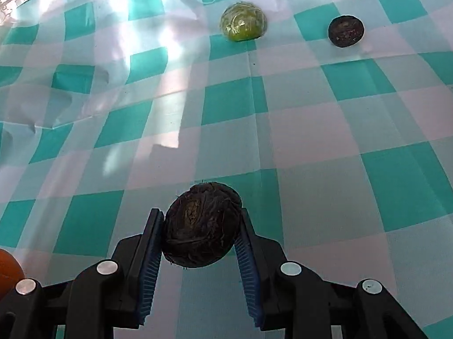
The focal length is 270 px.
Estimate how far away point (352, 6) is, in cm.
25.3
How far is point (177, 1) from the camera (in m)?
0.340
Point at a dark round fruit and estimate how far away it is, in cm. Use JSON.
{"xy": [347, 30], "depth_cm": 22.0}
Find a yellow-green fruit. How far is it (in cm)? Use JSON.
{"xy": [244, 22], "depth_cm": 28.9}
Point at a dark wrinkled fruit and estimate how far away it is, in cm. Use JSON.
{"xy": [202, 223], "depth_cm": 10.2}
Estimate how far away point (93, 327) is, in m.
0.050
